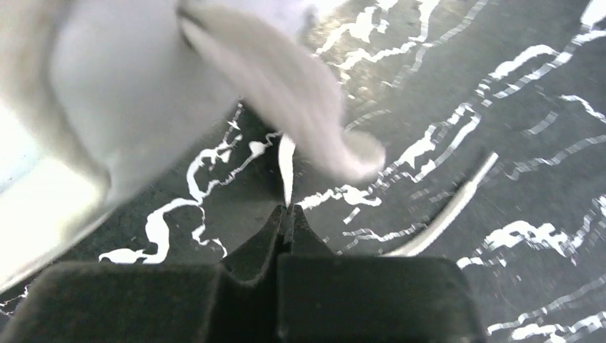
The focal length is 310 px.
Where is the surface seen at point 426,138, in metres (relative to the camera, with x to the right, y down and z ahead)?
(0.061, -0.018, 0.153)

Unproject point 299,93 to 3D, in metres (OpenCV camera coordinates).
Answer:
(-0.002, -0.035, 0.134)

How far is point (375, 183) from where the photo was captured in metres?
0.161

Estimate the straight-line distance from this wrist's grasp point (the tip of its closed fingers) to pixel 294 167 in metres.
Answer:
0.022

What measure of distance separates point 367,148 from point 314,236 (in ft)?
0.222

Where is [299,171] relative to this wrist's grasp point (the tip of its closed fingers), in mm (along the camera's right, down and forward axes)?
(6, -19, 5)

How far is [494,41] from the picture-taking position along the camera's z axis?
0.444ft

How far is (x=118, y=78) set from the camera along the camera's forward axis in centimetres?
12.4

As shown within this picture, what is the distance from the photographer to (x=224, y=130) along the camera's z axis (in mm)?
140

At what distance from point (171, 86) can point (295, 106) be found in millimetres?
53

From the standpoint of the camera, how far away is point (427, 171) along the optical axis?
16.2 cm

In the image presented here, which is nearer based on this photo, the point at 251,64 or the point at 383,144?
the point at 251,64

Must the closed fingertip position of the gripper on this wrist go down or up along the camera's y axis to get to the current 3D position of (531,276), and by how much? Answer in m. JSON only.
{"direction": "down", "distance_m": 0.052}

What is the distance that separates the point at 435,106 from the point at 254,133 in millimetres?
86

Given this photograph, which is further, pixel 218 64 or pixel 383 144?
pixel 383 144

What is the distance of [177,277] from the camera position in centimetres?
3.2

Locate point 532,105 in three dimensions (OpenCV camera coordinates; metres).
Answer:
(0.113, -0.034, 0.151)

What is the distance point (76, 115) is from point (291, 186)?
0.098m

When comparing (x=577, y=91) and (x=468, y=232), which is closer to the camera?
(x=577, y=91)

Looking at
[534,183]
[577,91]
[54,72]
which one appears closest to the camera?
[54,72]

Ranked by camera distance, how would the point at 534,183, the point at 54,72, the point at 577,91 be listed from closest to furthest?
the point at 54,72 < the point at 577,91 < the point at 534,183

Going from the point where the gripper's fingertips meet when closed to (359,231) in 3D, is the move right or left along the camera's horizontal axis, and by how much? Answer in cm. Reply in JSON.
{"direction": "right", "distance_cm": 3.9}

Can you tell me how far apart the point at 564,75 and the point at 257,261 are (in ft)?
0.548

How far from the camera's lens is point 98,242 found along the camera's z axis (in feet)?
0.525

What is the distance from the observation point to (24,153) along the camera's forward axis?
0.431 ft

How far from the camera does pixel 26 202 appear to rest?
0.464ft

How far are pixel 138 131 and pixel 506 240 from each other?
0.214 metres
